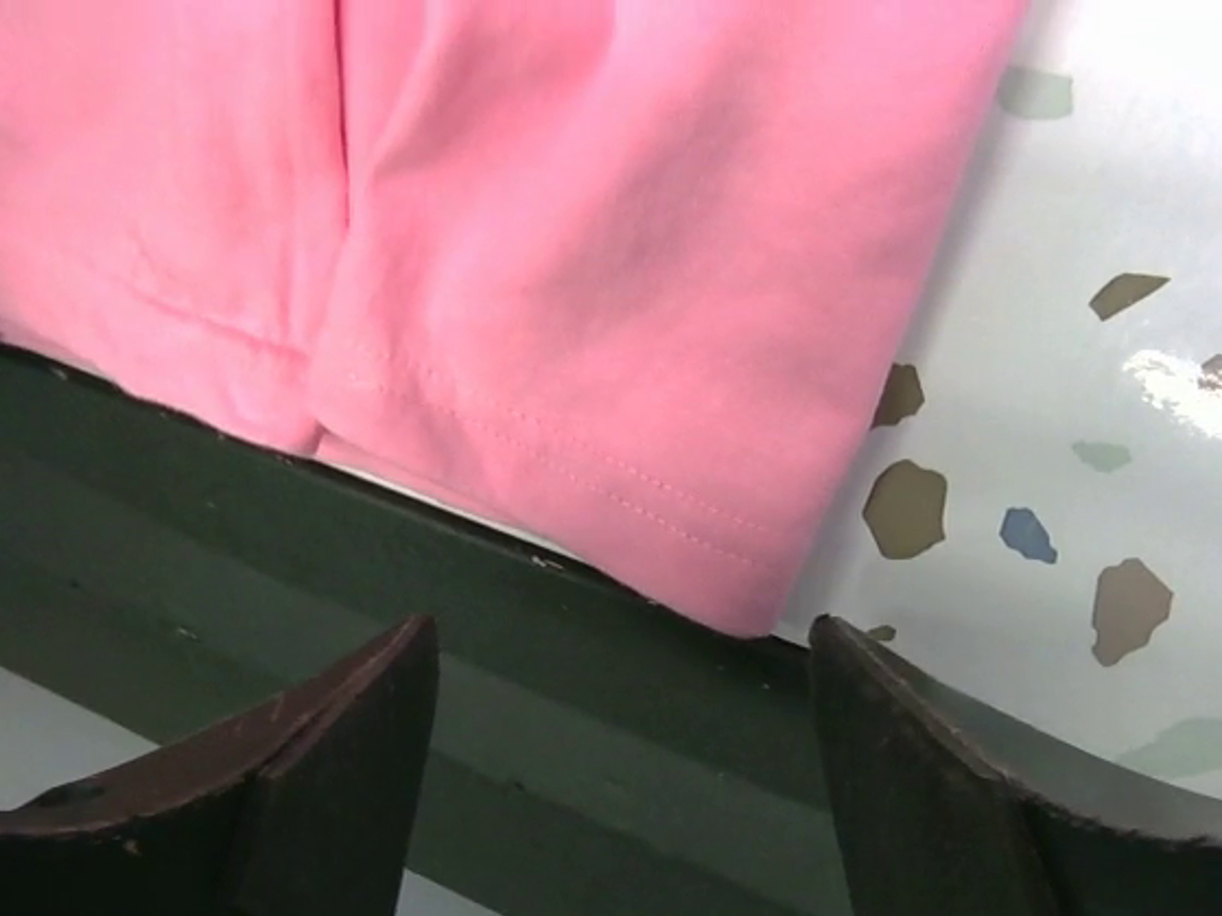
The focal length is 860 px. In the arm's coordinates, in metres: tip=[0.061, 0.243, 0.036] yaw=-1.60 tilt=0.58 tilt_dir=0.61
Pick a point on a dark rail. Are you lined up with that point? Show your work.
Dark rail: pixel (569, 722)
Where the gripper would land: (657, 596)
Offset right in the image ≈ -0.024 m
Offset up in the image ≈ -0.042 m
Image right, in the arm's axes = (cos(yaw), sin(yaw)) = (cos(-1.60), sin(-1.60)) = (-0.029, -1.000)
Image up, in the arm's axes = (-sin(yaw), cos(yaw)) = (1.000, -0.029)
Move = offset right × image right + offset up × image up = -0.024 × (-0.029, -1.000) + (-0.042) × (1.000, -0.029) = (-0.041, 0.025) m
Goal = tip + move = (0.061, 0.243) + (-0.041, 0.025) = (0.020, 0.268) m
Length of the move = √((-0.041)² + 0.025²) = 0.048 m
Lined up (within 0.02 m)? 0.048 ≥ 0.02, so no
